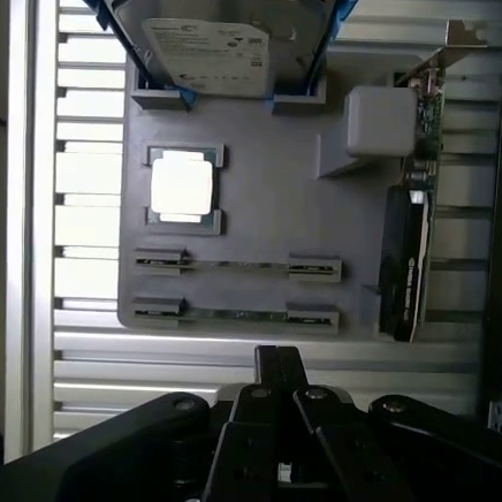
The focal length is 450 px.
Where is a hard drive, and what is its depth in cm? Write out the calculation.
Location: (219, 43)
Edges: (100, 24), (340, 24)
Size in pixels = 340 - 100 = 240 px
True size ~ 11.1 cm
Distance = focal length * true size / size in pixels = 450 * 11.1 / 240 = 20.8 cm
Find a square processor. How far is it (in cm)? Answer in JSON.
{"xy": [183, 189], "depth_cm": 31.9}
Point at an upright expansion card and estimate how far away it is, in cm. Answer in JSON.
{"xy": [408, 266], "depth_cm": 25.7}
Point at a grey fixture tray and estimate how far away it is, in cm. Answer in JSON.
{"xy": [255, 203], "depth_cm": 33.2}
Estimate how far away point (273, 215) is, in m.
0.332
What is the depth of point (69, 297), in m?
0.351
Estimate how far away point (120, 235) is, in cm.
33.8
